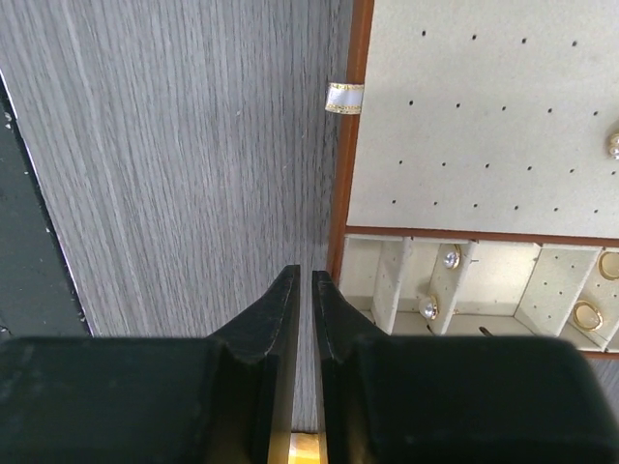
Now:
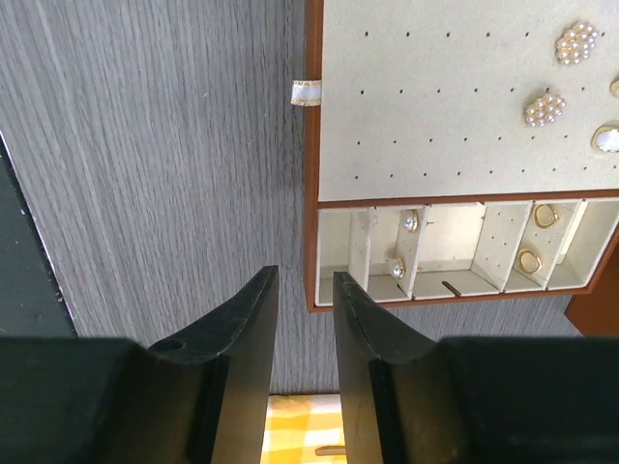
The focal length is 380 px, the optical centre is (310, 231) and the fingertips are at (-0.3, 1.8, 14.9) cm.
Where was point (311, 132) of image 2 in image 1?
[346, 145]
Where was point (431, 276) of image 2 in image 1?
[467, 319]
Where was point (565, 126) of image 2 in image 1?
out of view
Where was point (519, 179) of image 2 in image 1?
[590, 221]
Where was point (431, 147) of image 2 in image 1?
[487, 174]
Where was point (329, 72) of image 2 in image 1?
[374, 75]
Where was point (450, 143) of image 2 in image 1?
[510, 171]
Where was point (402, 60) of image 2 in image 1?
[464, 68]
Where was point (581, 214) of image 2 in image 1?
out of view
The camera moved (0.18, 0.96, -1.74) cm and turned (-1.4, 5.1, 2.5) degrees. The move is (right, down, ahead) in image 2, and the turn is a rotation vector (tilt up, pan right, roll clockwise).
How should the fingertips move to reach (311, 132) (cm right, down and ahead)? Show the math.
In image 1: (346, 145)
Lens distortion: small
Without the rotation = (346, 145) rotated by (1.4, -5.1, -2.5) degrees = (308, 135)
Disparity in x = 308 - 311 = -3 px, too small to triangulate
Depth by eye: about 14.2 cm
Right of the camera = (x - centre x) * depth / focal length = (311 - 310) * 14.2 / 380 = 0.0 cm
Down from the camera = (y - centre y) * depth / focal length = (132 - 231) * 14.2 / 380 = -3.7 cm
From the fingertips = (right, down, depth) - fingertips = (0.0, -3.7, 14.2) - (-0.3, 1.8, 14.9) = (0.3, -5.5, -0.7) cm
Between the fingers? no
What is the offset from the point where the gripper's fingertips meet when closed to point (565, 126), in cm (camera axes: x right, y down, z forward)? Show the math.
In image 1: out of view, so can't triangulate
Depth by eye: about 15.1 cm
Right of the camera = (x - centre x) * depth / focal length = (565 - 310) * 15.1 / 380 = 10.1 cm
Down from the camera = (y - centre y) * depth / focal length = (126 - 231) * 15.1 / 380 = -4.2 cm
From the fingertips = (right, down, depth) - fingertips = (10.1, -4.2, 15.1) - (-0.3, 1.8, 14.9) = (10.4, -6.0, 0.2) cm
Between the fingers? no
